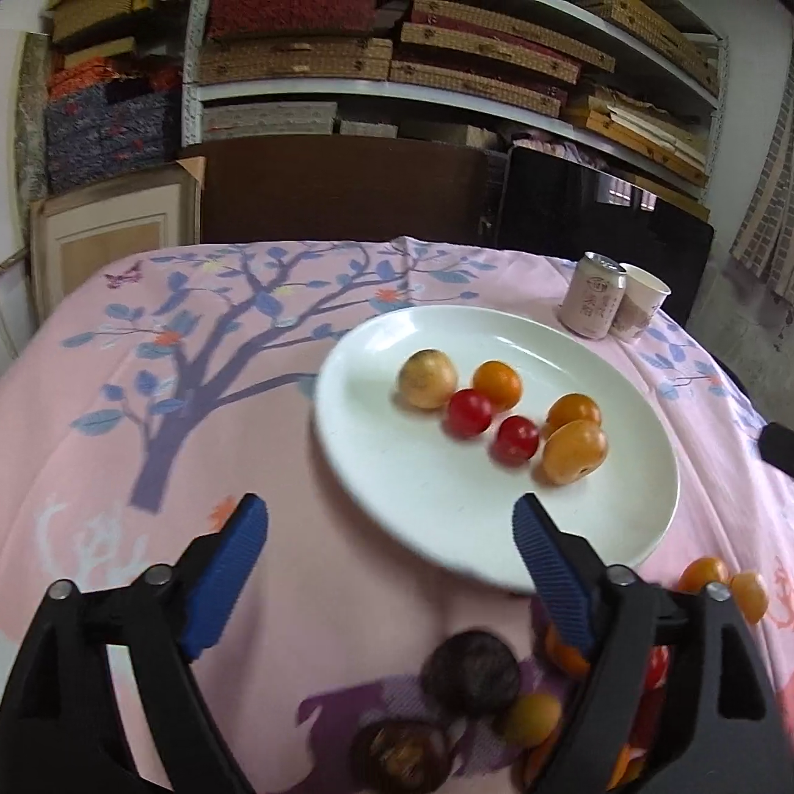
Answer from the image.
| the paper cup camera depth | 355 millimeters. |
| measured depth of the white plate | 184 millimeters. |
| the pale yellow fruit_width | 38 millimeters. |
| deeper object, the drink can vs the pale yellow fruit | The drink can. |
